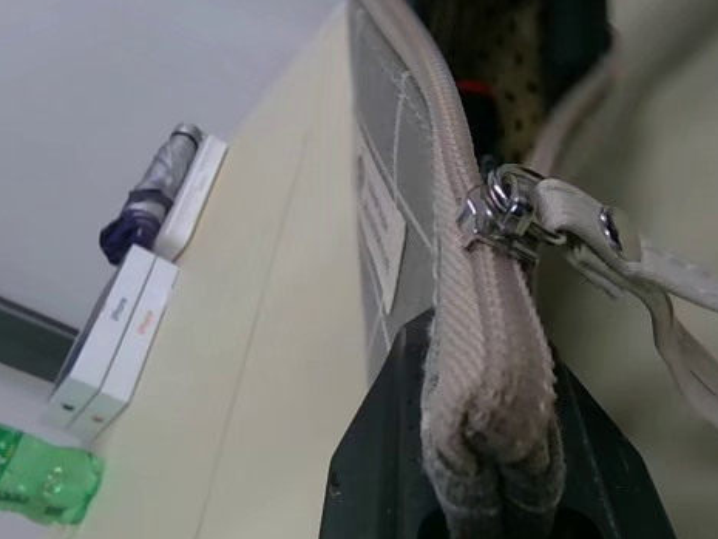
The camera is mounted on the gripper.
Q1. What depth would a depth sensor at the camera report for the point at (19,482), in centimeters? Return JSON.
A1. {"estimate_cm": 44.1}

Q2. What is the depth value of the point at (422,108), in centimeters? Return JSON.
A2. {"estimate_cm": 10.4}

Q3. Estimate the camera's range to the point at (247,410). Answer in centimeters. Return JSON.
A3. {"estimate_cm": 30.7}

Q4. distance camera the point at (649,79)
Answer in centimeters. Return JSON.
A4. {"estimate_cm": 16.1}

